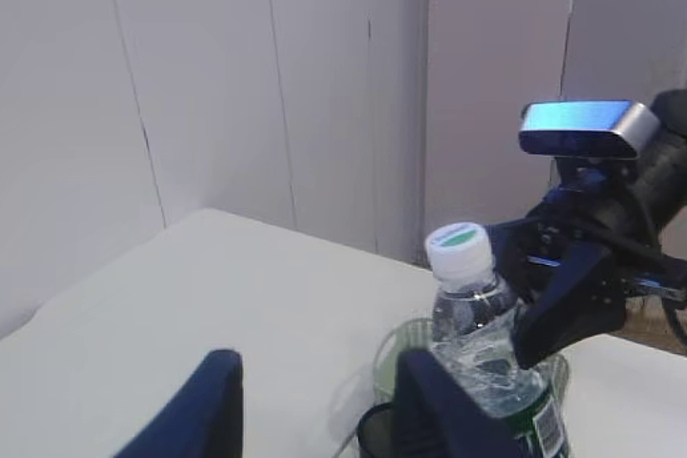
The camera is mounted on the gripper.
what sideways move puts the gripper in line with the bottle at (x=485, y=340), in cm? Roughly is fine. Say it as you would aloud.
ten centimetres to the right
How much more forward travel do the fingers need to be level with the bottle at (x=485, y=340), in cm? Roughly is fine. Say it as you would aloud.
twenty-two centimetres
